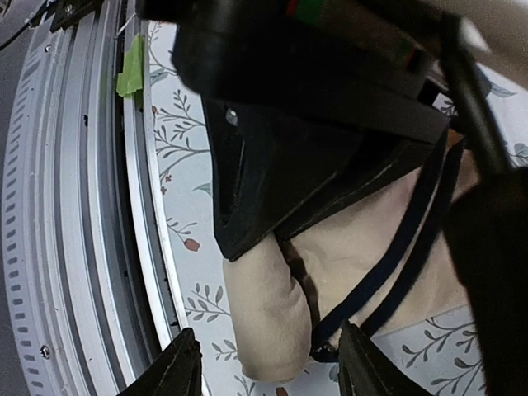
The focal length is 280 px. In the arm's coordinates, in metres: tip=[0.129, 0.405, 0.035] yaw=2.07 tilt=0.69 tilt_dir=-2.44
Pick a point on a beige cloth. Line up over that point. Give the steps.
Beige cloth: pixel (340, 249)
Where the gripper would land: (268, 340)
Gap right in the image: about 0.028 m
Gap up in the image: about 0.033 m
Image right, in the arm's axes = (cos(yaw), sin(yaw)) = (cos(2.07), sin(2.07)) = (-0.479, 0.878)
Image up, in the arm's axes = (-sin(yaw), cos(yaw)) = (-0.878, -0.479)
Move = gap right * image right + gap up * image up = 0.028 * (-0.479, 0.878) + 0.033 * (-0.878, -0.479) = (-0.042, 0.009) m
Target = tip + move = (0.129, 0.405) + (-0.042, 0.009) = (0.087, 0.414) m
Length of the move = sqrt((-0.042)^2 + 0.009^2) = 0.043 m
Lined up already (within 0.02 m)? 0.043 >= 0.02, so no
